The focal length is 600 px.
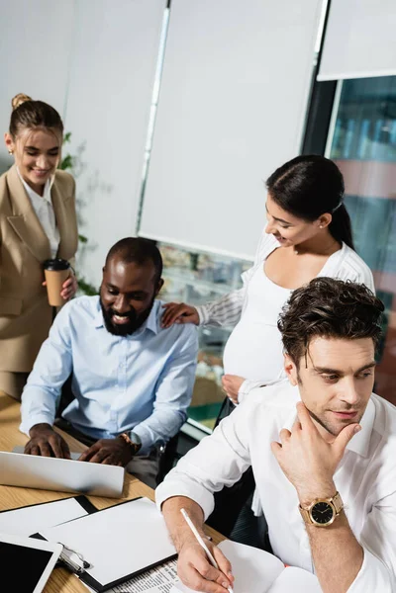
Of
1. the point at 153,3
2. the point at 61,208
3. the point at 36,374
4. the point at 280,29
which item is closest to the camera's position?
the point at 36,374

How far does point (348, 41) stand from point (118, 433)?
2072mm

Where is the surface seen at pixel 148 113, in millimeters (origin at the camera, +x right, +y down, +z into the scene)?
(-325, -1218, 3998)

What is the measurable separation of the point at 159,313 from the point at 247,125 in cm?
165

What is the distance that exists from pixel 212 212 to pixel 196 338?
1.55 metres

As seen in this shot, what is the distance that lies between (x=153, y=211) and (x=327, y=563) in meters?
3.12

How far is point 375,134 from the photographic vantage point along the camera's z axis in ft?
9.52

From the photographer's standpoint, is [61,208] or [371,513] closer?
[371,513]

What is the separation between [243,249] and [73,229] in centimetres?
108

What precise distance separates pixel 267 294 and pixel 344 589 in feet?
3.86

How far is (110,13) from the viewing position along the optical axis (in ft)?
13.9

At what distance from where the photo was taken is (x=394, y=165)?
2.82 meters

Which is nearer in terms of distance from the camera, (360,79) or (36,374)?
(36,374)

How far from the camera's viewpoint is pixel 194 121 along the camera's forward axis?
12.0ft

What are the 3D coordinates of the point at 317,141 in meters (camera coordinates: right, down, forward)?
(0.60, -0.78, 3.03)

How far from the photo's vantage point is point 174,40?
12.5 feet

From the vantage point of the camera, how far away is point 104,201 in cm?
436

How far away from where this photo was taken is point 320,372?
1.27m

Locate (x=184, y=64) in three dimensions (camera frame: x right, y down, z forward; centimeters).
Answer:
(-8, -144, 374)

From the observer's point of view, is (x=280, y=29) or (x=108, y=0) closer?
(x=280, y=29)

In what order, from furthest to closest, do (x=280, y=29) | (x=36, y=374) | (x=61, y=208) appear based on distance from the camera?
1. (x=280, y=29)
2. (x=61, y=208)
3. (x=36, y=374)

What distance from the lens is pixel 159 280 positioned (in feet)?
6.70

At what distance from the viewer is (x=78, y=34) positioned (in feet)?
14.7
